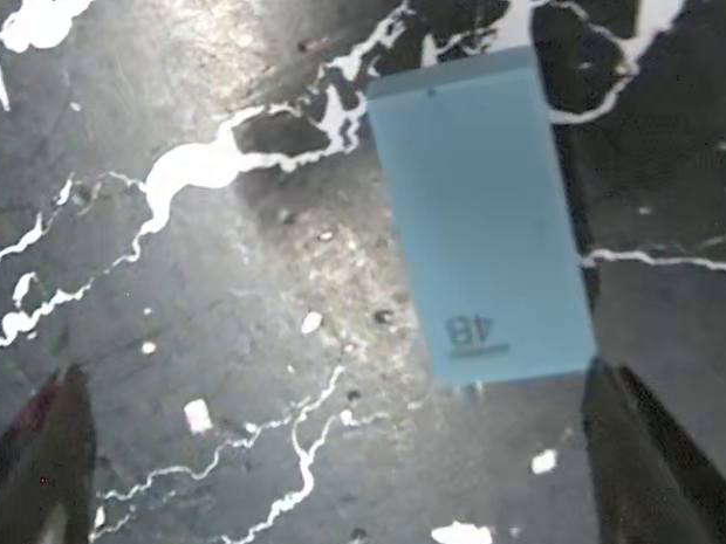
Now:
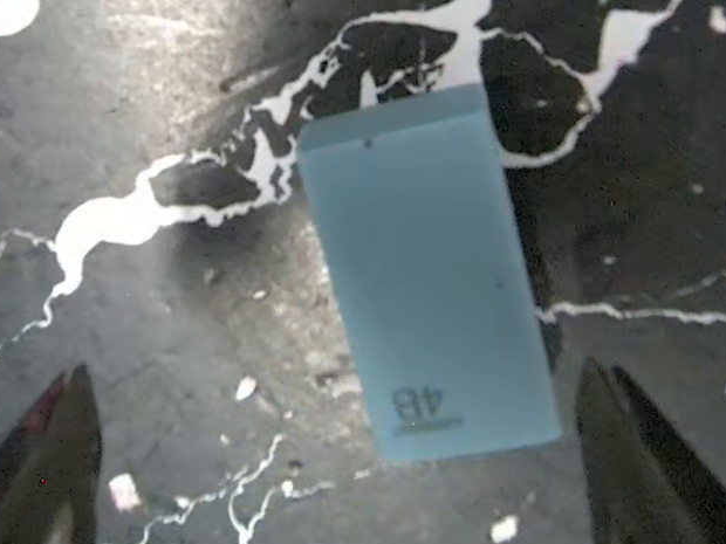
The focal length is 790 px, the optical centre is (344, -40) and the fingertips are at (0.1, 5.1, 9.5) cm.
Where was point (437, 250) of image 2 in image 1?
[488, 197]
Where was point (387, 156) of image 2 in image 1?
[445, 110]
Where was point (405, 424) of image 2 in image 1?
[457, 349]
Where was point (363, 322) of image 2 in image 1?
[421, 262]
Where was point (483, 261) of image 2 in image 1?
[529, 208]
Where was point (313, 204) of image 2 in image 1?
[378, 152]
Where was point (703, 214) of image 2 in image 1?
out of view
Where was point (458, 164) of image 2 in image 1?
[509, 119]
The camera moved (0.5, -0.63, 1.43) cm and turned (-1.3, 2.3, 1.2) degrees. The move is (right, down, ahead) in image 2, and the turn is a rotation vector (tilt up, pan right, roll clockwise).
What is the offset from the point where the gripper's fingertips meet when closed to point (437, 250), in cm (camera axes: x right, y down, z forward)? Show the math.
Same point in image 1: (488, 197)
Lens distortion: small
Without the rotation = (488, 197) rotated by (1.3, -2.3, -1.2) degrees = (459, 173)
Parallax in y = 173 - 250 = -77 px
Pixels from centre = 173 - (-40) = 213 px
Depth = (focal length * move down - pixels from centre * move ahead) / parallax = (790 * (-0.63) - 213 * 1.43) / (-77) = (-497.7 - 304.59) / (-77) = -802.29 / (-77) = 10.4 cm
Right of the camera ~ 1.2 cm
Down from the camera ~ 3.6 cm
Offset = (right, down, depth) - fingertips = (1.2, 3.6, 10.4) - (0.1, 5.1, 9.5) = (1.1, -1.5, 0.9) cm
Is that point where the fingertips would close? maybe
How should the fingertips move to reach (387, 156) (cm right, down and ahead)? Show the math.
Same point in image 1: (445, 110)
Lens distortion: small
Without the rotation = (445, 110) rotated by (1.3, -2.3, -1.2) degrees = (415, 89)
Parallax in y = 89 - 156 = -67 px
Pixels from centre = 89 - (-40) = 129 px
Depth = (focal length * move down - pixels from centre * move ahead) / parallax = (790 * (-0.63) - 129 * 1.43) / (-67) = (-497.7 - 184.47) / (-67) = -682.17 / (-67) = 10.2 cm
Right of the camera = (x - centre x) * depth / focal length = (387 - 344) * 10.2 / 790 = 0.6 cm
Down from the camera = (y - centre y) * depth / focal length = (156 - (-40)) * 10.2 / 790 = 2.5 cm
Offset = (right, down, depth) - fingertips = (0.6, 2.5, 10.2) - (0.1, 5.1, 9.5) = (0.5, -2.6, 0.7) cm
Is that point where the fingertips would close? no
